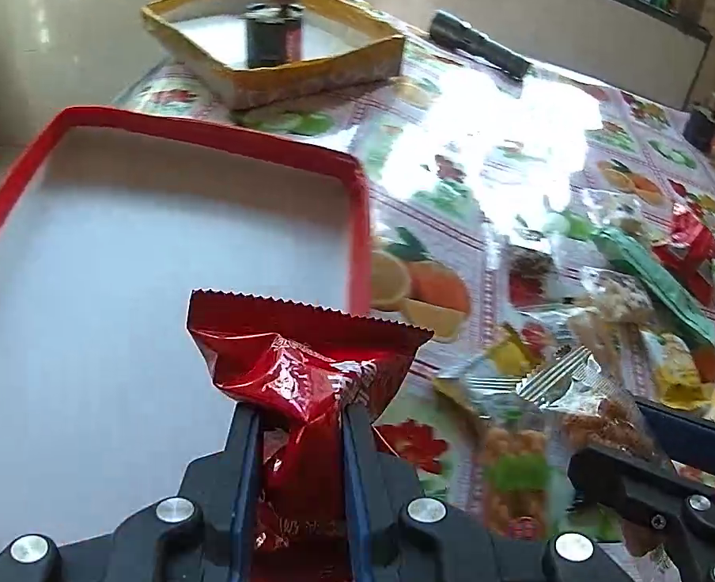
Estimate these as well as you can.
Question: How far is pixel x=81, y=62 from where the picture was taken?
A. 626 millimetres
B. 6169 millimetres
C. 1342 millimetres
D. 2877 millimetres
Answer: C. 1342 millimetres

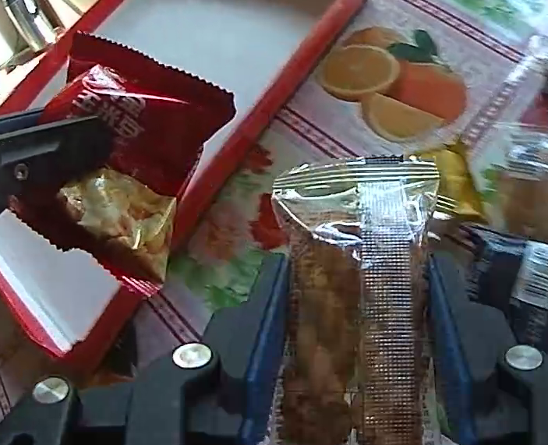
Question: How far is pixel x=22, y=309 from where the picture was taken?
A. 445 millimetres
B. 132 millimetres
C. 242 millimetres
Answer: C. 242 millimetres

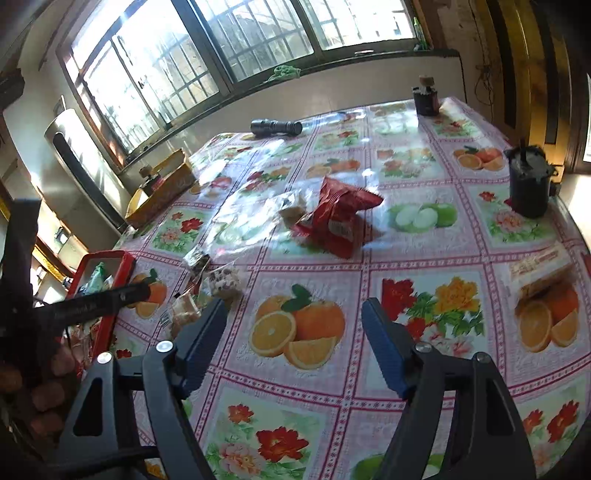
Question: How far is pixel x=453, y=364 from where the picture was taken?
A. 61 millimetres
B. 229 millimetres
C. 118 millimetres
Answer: A. 61 millimetres

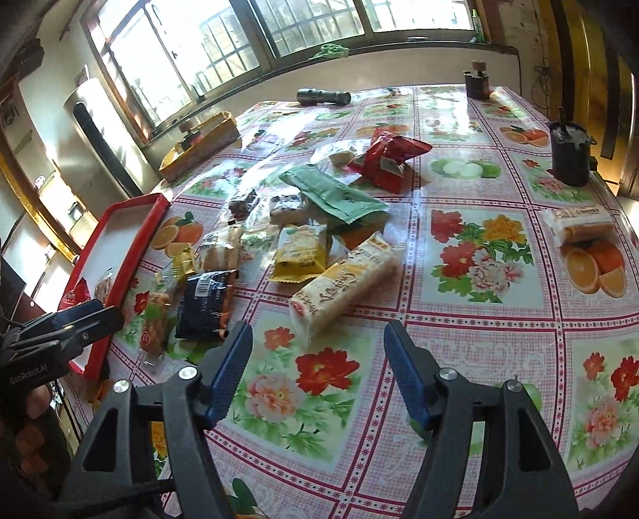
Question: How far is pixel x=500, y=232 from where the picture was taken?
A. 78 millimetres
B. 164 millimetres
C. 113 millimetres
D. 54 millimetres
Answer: B. 164 millimetres

